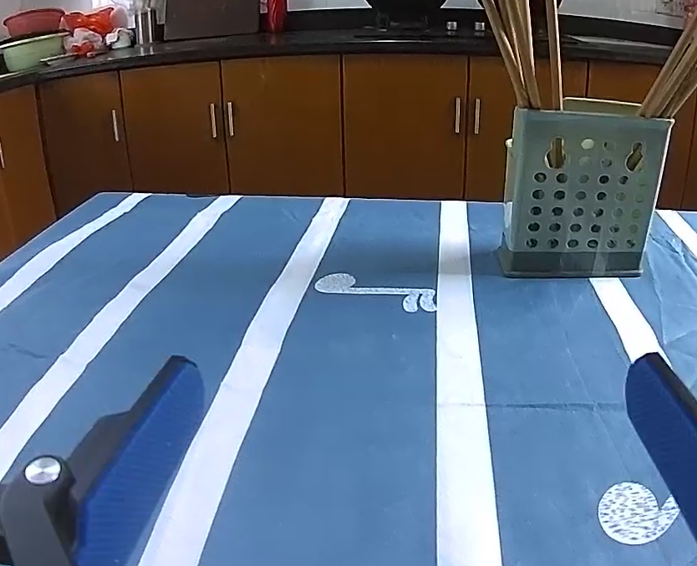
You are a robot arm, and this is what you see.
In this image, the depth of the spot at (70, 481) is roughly 7 cm.
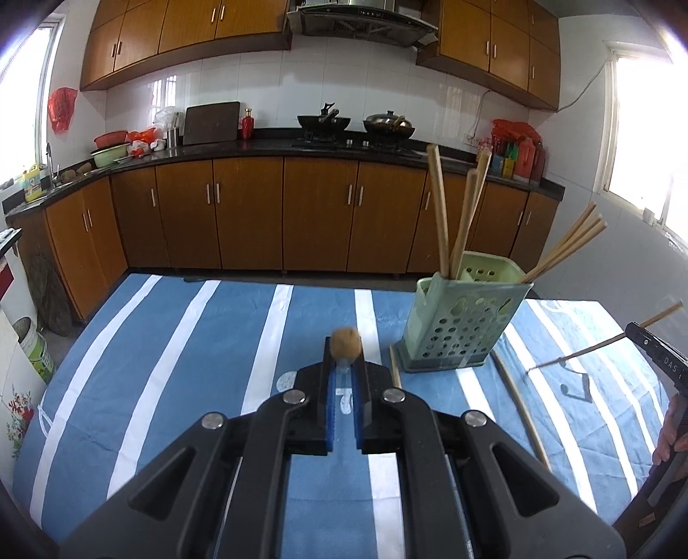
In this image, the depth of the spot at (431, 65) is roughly 132 cm.
